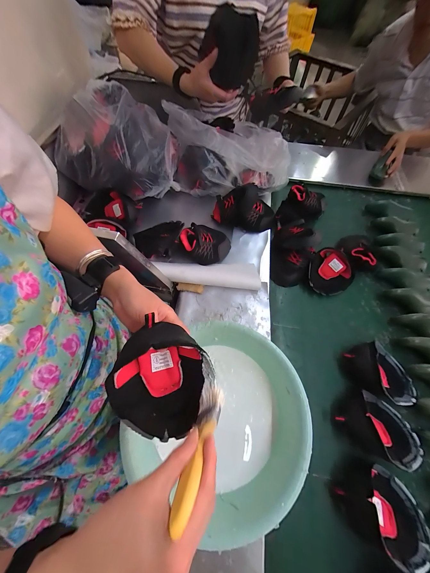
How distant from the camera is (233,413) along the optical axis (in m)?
0.420

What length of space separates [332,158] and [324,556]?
116.3cm

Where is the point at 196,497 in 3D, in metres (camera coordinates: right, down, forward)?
(-0.016, 0.178, 0.178)

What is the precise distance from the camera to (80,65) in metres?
0.626

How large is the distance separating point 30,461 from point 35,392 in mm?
144

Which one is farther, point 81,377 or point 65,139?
point 65,139

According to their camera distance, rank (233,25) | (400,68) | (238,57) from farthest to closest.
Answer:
(400,68) → (238,57) → (233,25)

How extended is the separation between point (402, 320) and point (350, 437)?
33.1cm

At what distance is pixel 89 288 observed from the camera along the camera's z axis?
1.017 feet

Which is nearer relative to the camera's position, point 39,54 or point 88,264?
point 88,264

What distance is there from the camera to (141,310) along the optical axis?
0.294m

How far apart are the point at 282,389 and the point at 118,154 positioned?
66.5cm

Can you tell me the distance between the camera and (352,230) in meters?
0.733

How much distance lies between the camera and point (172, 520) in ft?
0.530

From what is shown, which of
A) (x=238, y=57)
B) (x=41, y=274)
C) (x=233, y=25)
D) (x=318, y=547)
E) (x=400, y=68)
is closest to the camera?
(x=41, y=274)

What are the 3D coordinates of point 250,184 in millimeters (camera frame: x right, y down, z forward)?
(104, -299, 619)

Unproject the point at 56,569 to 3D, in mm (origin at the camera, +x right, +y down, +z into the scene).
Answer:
(-113, 203, 150)

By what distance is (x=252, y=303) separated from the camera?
1.859ft

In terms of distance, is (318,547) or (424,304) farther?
(424,304)

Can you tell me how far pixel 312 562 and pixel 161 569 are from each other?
448 mm

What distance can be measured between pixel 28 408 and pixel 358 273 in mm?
789

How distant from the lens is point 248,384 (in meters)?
0.445

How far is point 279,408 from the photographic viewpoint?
400 mm
